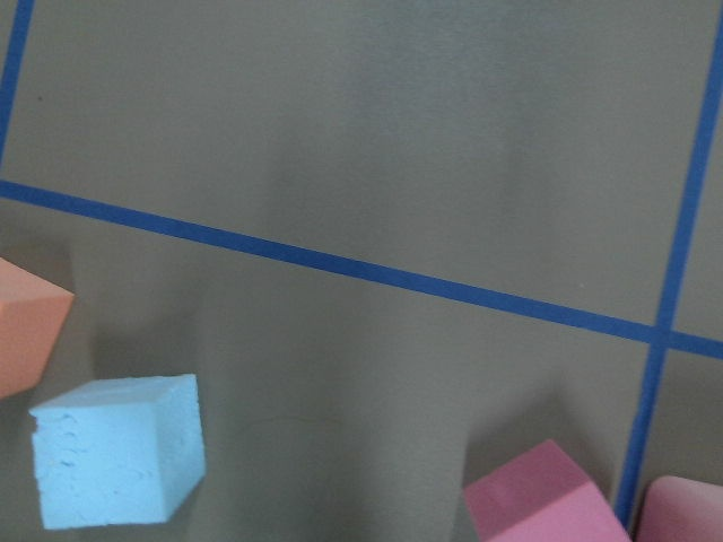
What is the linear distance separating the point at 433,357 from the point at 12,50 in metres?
0.308

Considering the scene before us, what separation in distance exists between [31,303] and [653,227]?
13.47 inches

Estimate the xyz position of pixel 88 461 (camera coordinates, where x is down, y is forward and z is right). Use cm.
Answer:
(9.1, 24.6, -12.9)

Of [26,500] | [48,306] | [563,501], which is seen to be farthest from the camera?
[26,500]

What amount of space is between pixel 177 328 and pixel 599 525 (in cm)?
24.2

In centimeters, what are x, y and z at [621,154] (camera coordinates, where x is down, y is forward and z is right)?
(-6.5, 29.6, 14.8)

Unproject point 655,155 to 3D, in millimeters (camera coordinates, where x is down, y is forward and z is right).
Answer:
(-65, 295, 167)

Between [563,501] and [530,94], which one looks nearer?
[563,501]

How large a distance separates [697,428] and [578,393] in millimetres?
70

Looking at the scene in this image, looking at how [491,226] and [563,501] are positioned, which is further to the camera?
[491,226]

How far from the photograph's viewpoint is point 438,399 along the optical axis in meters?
0.302

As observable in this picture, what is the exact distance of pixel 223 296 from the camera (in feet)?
1.002

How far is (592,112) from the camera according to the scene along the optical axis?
0.971ft

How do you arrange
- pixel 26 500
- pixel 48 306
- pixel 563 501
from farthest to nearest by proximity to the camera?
pixel 26 500 > pixel 48 306 > pixel 563 501

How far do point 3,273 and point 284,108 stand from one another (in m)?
0.183

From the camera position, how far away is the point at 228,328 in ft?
1.003

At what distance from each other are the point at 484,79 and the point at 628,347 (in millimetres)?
174

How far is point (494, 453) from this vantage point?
0.986 feet

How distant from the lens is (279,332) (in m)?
0.305

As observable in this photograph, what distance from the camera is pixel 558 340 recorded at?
0.299 meters

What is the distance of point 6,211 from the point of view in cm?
30.9

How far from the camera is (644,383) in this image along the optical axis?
0.975ft
